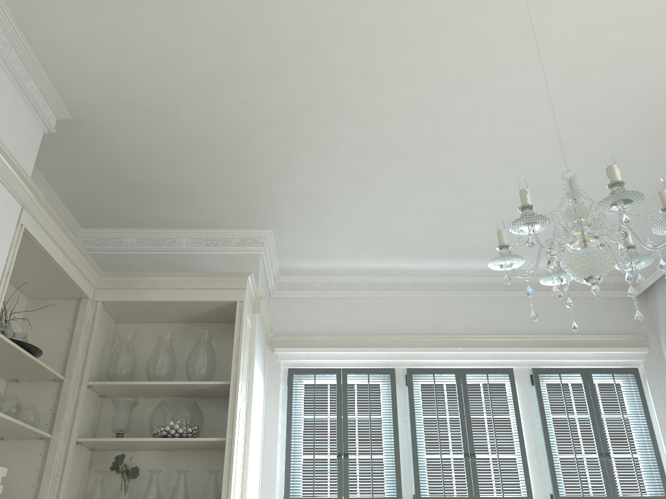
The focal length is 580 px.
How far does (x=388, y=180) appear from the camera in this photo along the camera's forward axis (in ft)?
12.2

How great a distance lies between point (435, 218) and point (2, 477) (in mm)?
3088

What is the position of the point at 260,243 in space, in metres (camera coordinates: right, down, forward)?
(-0.54, -0.05, 4.27)

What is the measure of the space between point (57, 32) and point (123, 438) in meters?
2.18

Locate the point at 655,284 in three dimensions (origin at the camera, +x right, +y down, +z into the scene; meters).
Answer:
(2.72, 0.29, 4.86)

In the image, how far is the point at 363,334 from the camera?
4.82 m

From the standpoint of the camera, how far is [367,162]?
3.56 meters

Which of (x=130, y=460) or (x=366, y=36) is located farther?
(x=130, y=460)

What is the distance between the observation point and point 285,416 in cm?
453

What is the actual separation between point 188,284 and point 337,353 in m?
1.54

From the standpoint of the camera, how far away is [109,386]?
3.50 meters

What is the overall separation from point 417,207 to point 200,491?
7.53ft

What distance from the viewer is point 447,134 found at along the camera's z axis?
3.32 meters

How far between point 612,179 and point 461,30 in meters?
1.27

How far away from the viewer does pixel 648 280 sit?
477 centimetres

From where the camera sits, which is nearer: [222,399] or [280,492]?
[222,399]

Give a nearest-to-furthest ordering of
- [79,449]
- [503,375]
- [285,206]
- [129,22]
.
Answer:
[129,22] → [79,449] → [285,206] → [503,375]

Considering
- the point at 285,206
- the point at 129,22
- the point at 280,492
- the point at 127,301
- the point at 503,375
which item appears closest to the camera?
the point at 129,22

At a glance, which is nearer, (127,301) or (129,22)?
(129,22)

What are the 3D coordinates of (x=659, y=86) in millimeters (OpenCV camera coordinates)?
(1693, -844, 2988)

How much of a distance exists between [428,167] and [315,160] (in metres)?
0.71

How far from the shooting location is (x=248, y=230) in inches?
168

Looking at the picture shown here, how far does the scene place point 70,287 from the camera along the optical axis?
3461 mm
